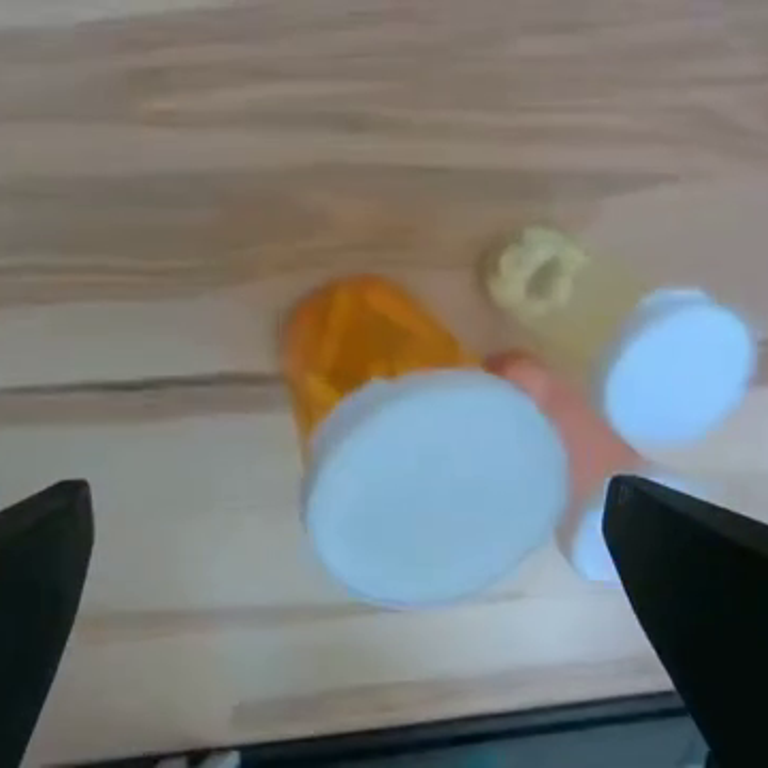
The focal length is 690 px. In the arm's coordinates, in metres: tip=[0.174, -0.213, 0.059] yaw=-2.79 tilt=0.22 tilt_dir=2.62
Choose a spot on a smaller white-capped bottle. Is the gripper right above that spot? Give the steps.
Smaller white-capped bottle: at (673, 374)
Spot straight below the gripper: (349, 510)
Gap right in the image ≈ 0.056 m
Gap up in the image ≈ 0.016 m
Image right, in the arm's axes = (cos(yaw), sin(yaw)) = (cos(-2.79), sin(-2.79)) = (-0.939, -0.344)
Image up, in the arm's axes = (-sin(yaw), cos(yaw)) = (0.344, -0.939)
Move = gap right × image right + gap up × image up = 0.056 × (-0.939, -0.344) + 0.016 × (0.344, -0.939) = (-0.047, -0.034) m
New position = tip + move = (0.174, -0.213) + (-0.047, -0.034) = (0.127, -0.247) m
Length of the move = √((-0.047)² + (-0.034)²) = 0.058 m
Lined up (within 0.02 m)? 0.058 ≥ 0.02, so no
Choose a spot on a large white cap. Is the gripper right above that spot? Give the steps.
Large white cap: at (419, 470)
Spot straight below the gripper: (349, 510)
Gap right in the image ≈ 0.011 m
Gap up in the image ≈ 0.006 m
Image right, in the arm's axes = (cos(yaw), sin(yaw)) = (cos(-2.79), sin(-2.79)) = (-0.939, -0.344)
Image up, in the arm's axes = (-sin(yaw), cos(yaw)) = (0.344, -0.939)
Move = gap right × image right + gap up × image up = 0.011 × (-0.939, -0.344) + 0.006 × (0.344, -0.939) = (-0.008, -0.009) m
New position = tip + move = (0.174, -0.213) + (-0.008, -0.009) = (0.166, -0.222) m
Length of the move = √((-0.008)² + (-0.009)²) = 0.012 m
Lined up (within 0.02 m)? 0.012 < 0.02, so yes
